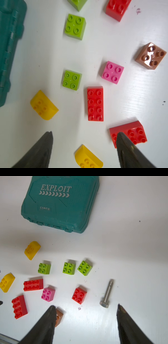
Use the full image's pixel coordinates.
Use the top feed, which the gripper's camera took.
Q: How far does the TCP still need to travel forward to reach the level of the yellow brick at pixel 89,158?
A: 0.052 metres.
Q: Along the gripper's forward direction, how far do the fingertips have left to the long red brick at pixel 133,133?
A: 0.056 metres.
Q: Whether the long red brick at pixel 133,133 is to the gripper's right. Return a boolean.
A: True
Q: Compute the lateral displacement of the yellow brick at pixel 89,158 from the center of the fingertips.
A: 0.009 metres right.
